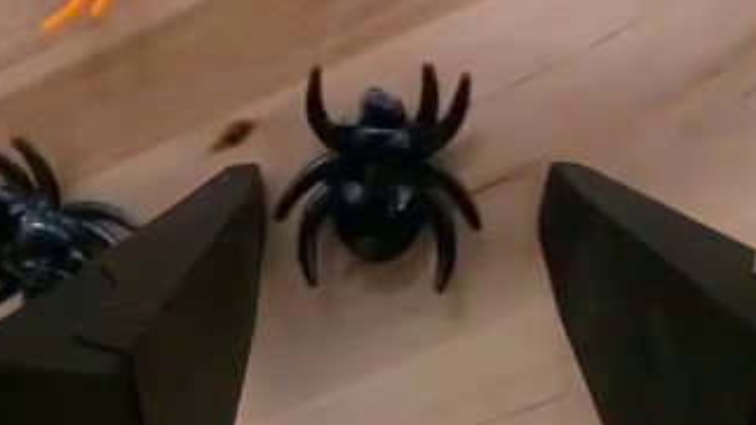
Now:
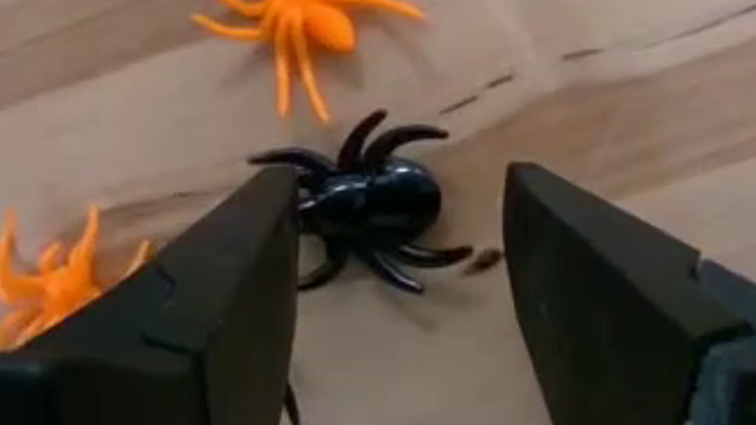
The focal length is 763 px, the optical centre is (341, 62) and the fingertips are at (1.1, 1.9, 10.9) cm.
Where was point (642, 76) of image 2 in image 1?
out of view
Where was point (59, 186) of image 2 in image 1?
out of view
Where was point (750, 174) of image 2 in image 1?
[499, 8]
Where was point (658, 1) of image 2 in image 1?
out of view
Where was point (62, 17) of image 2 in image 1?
out of view
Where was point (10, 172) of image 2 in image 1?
out of view
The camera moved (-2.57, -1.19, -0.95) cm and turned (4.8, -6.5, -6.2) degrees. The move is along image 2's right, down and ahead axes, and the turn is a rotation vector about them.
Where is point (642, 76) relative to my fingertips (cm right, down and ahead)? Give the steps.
In image 1: out of view, so can't triangulate
Depth ≈ 11.1 cm
Right of the camera = (x - centre x) · depth / focal length = (642 - 341) · 11.1 / 763 = 4.4 cm
Down from the camera = (y - centre y) · depth / focal length = (76 - 62) · 11.1 / 763 = 0.2 cm
From the fingertips = (right, down, depth) - fingertips = (4.4, 0.2, 11.1) - (1.1, 1.9, 10.9) = (3.3, -1.7, 0.2) cm
Between the fingers? maybe
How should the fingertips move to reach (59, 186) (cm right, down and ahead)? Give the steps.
In image 1: out of view, so can't triangulate
Depth ≈ 12.4 cm
Right of the camera = (x - centre x) · depth / focal length = (59 - 341) · 12.4 / 763 = -4.6 cm
Down from the camera = (y - centre y) · depth / focal length = (186 - 62) · 12.4 / 763 = 2.0 cm
From the fingertips = (right, down, depth) - fingertips = (-4.6, 2.0, 12.4) - (1.1, 1.9, 10.9) = (-5.7, 0.1, 1.5) cm
Between the fingers? no
